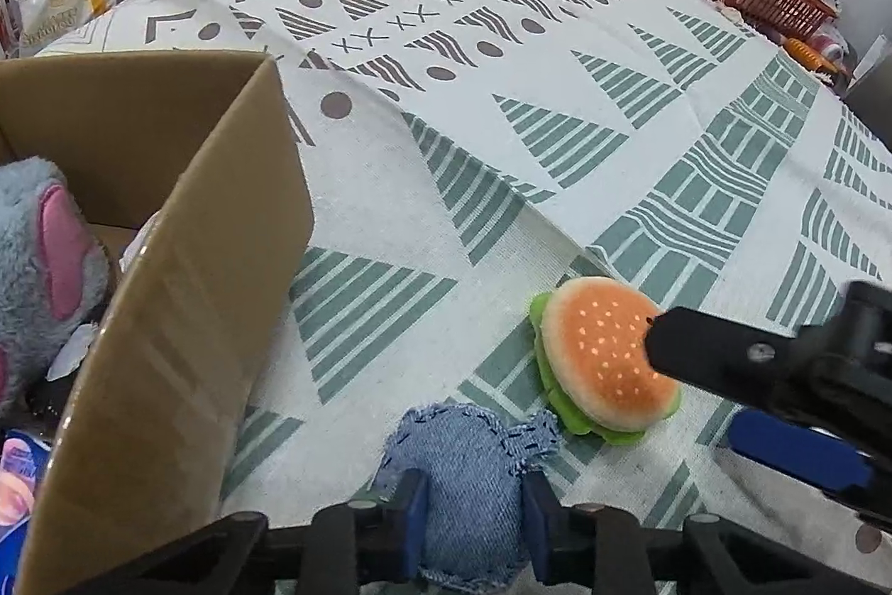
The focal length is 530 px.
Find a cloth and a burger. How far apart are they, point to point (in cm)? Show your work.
Cloth: at (472, 459), depth ≈ 14.6 cm
Burger: at (602, 385), depth ≈ 16.3 cm
Offset across the image ≈ 4.5 cm
Depth offset = 16.3 - 14.6 = 1.7 cm
Total distance = √(offset across the image² + depth offset²) = √(4.5² + 1.7²) = 4.8 cm
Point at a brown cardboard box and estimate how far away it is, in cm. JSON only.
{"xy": [189, 135], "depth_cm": 14.0}
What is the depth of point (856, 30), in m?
0.581
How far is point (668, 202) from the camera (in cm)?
25.0
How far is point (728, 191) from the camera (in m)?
0.264
